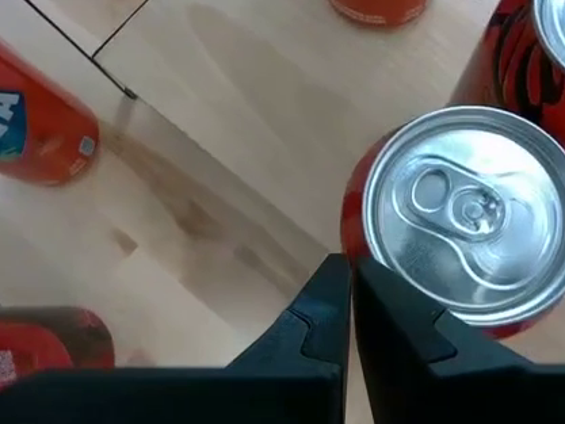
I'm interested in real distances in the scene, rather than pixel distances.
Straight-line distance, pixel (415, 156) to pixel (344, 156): 13.0 cm.
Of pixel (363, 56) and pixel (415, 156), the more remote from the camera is pixel (363, 56).
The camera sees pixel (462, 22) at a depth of 24.1 cm.
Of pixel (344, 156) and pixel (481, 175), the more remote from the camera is pixel (344, 156).
